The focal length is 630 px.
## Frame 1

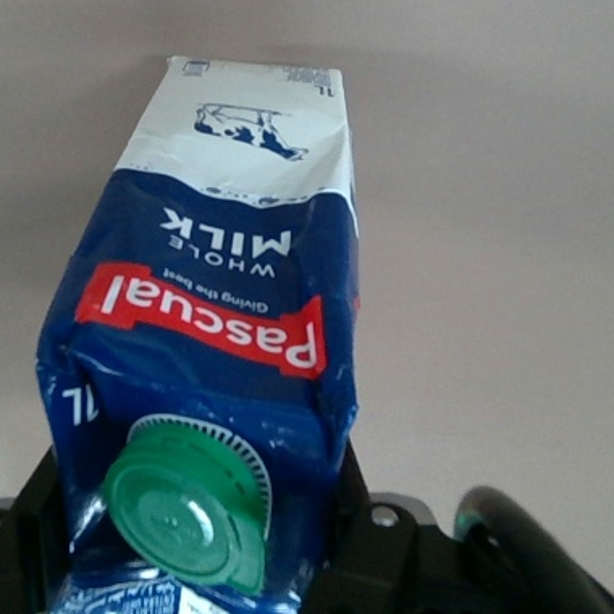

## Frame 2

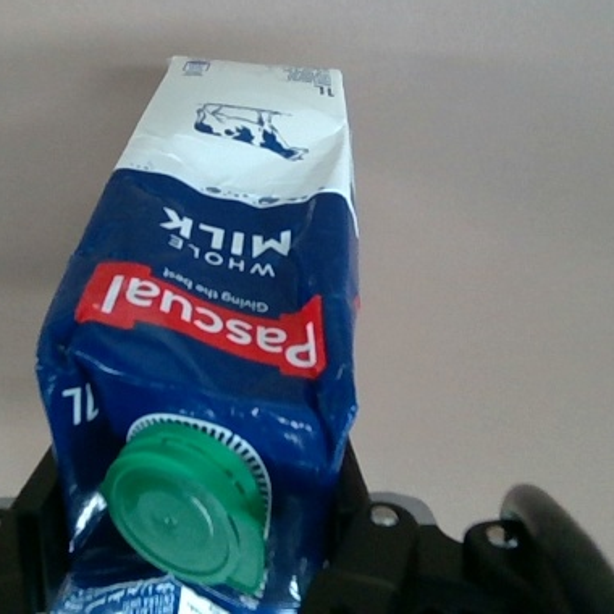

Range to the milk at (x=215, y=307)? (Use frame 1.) The distance from the camera to the milk at (x=215, y=307) is 12 cm.
